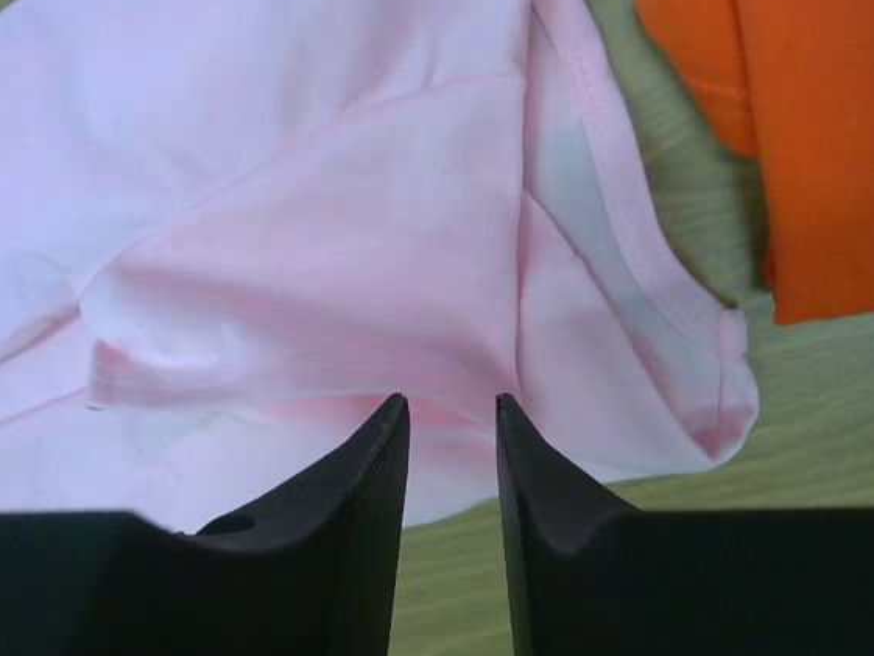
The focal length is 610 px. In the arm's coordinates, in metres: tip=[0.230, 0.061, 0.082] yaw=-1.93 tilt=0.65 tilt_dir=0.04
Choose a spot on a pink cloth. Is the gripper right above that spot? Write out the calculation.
Pink cloth: at (288, 187)
Where the gripper would land: (507, 336)
Error right in the picture ≈ -0.079 m
Error up in the picture ≈ 0.048 m
Picture right, in the arm's axes = (cos(yaw), sin(yaw)) = (cos(-1.93), sin(-1.93)) = (-0.352, -0.936)
Picture up, in the arm's axes = (-sin(yaw), cos(yaw)) = (0.936, -0.352)
Move = error right · picture right + error up · picture up = -0.079 · (-0.352, -0.936) + 0.048 · (0.936, -0.352) = (0.073, 0.057) m
Target = tip + move = (0.230, 0.061) + (0.073, 0.057) = (0.303, 0.118) m
Distance to move = √(0.073² + 0.057²) = 0.093 m
Lined up (within 0.02 m)? 0.093 ≥ 0.02, so no
